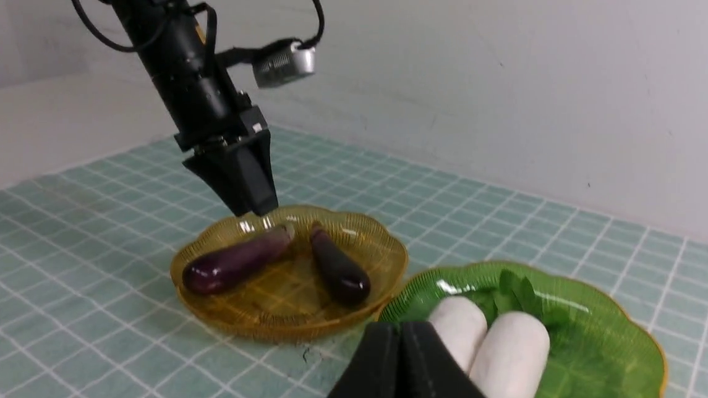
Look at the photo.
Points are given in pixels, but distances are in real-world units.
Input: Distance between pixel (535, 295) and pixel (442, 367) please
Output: Just about 51.4cm.
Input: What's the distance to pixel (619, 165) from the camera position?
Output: Around 80.3cm.
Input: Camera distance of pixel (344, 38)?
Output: Pixel (344, 38) sits about 102.0cm away.
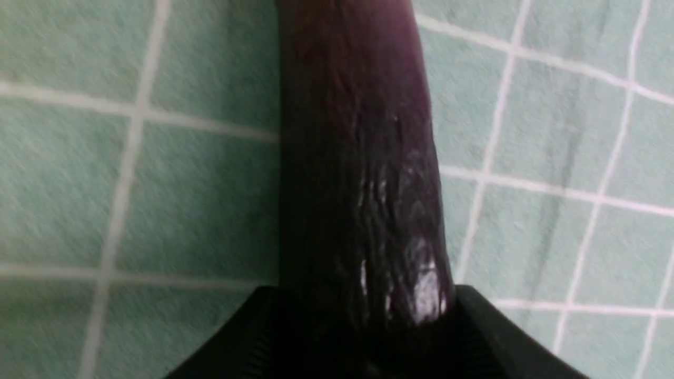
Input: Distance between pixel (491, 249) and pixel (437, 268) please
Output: Just about 6.1cm.
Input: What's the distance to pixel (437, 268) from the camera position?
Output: Around 9.7cm.
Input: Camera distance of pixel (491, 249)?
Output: Pixel (491, 249) sits about 15.2cm away.
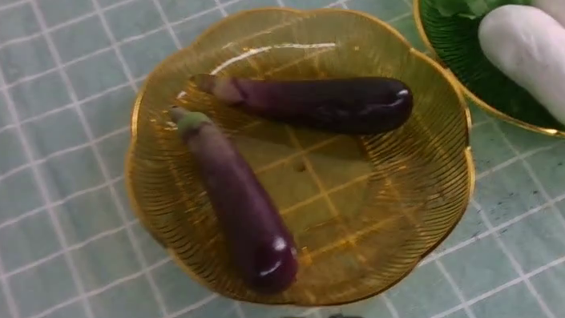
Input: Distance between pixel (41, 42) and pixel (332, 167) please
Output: Just about 26.3cm.
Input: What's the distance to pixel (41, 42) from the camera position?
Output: Around 60.2cm.
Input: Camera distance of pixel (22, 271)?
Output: Pixel (22, 271) sits about 51.2cm away.
